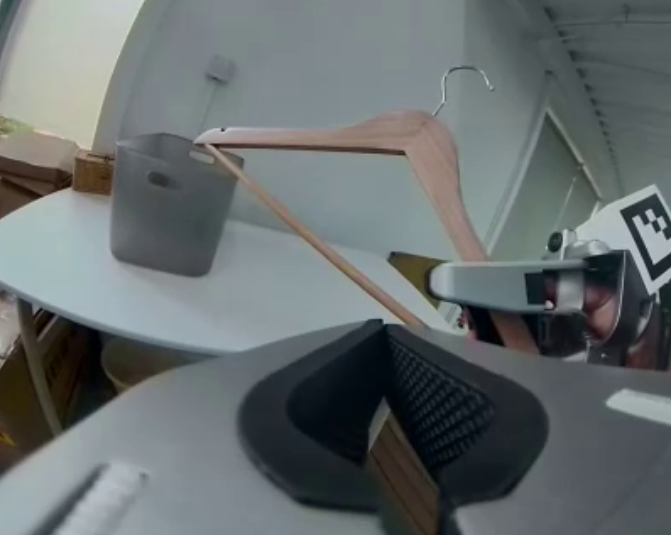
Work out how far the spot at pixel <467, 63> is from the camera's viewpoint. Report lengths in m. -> Around 0.979 m.
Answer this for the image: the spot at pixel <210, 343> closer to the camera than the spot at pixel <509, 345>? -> No.
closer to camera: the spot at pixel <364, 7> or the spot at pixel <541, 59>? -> The spot at pixel <364, 7>.
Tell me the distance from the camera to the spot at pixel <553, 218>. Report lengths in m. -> Around 2.494 m.
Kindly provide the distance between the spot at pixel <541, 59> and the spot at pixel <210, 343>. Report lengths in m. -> Around 2.506 m.
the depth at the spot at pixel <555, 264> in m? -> Around 0.127 m.
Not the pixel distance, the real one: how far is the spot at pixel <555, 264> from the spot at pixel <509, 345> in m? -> Around 0.074 m.
